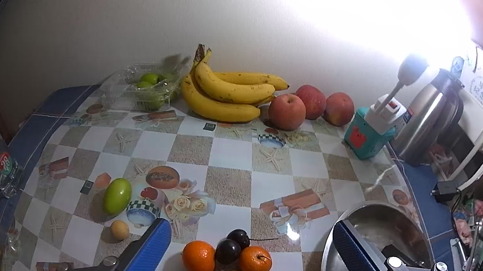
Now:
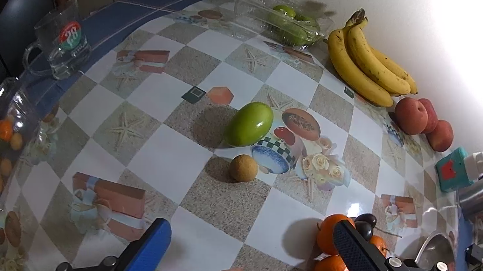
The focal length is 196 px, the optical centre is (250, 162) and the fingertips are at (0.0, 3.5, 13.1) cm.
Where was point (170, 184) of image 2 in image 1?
[84, 254]
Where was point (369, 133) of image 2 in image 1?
[234, 154]
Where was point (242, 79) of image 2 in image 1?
[115, 161]
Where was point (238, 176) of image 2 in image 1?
[116, 237]
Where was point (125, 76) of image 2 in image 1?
[46, 186]
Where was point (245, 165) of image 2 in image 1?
[115, 228]
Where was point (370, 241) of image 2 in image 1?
[240, 254]
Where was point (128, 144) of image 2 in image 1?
[58, 235]
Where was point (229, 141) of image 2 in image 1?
[106, 214]
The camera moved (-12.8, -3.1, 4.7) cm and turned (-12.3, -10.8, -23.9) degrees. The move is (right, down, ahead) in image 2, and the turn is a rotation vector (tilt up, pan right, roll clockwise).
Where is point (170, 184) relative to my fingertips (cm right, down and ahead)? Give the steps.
Same point in image 1: (84, 254)
Lens distortion: too large to triangulate
Depth by eye ≈ 16.8 cm
Right of the camera ≈ -7.3 cm
Down from the camera ≈ 2.0 cm
Offset = (right, down, depth) − fingertips = (-7.3, 2.0, 16.8) − (0.0, 3.5, 13.1) = (-7.3, -1.5, 3.7) cm
Between the fingers? no
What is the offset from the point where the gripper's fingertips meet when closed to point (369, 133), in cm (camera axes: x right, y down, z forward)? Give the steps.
Same point in image 1: (234, 154)
Lens distortion: too large to triangulate
Depth by eye ≈ 25.2 cm
Right of the camera ≈ 17.8 cm
Down from the camera ≈ -4.4 cm
Offset = (right, down, depth) − fingertips = (17.8, -4.4, 25.2) − (0.0, 3.5, 13.1) = (17.8, -7.9, 12.1) cm
Between the fingers? no
